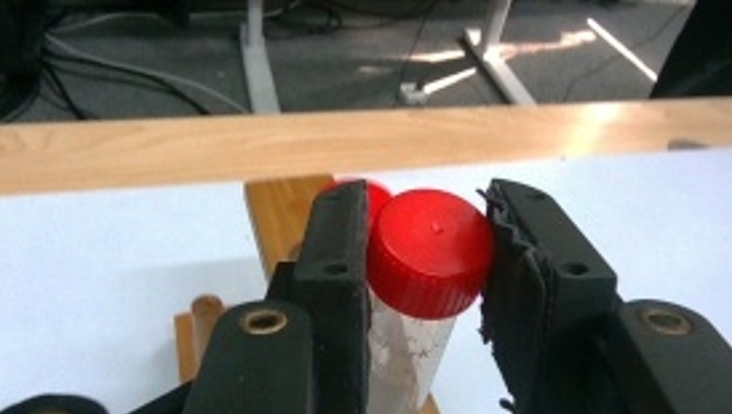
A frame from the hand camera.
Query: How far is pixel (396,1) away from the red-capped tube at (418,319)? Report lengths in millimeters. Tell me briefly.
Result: A straight line from pixel (396,1) to the red-capped tube at (418,319) would be 2139 mm long.
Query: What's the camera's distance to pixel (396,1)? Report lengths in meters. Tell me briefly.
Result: From the viewpoint of this photo, pixel (396,1) is 2.091 m away.
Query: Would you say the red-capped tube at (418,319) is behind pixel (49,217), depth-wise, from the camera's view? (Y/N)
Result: N
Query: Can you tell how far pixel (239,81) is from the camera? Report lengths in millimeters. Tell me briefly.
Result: Pixel (239,81) lies at roughly 1583 mm from the camera.
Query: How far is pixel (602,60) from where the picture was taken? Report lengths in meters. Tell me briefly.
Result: Measured from the camera, pixel (602,60) is 1.975 m away.
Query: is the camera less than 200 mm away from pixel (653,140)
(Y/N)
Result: N
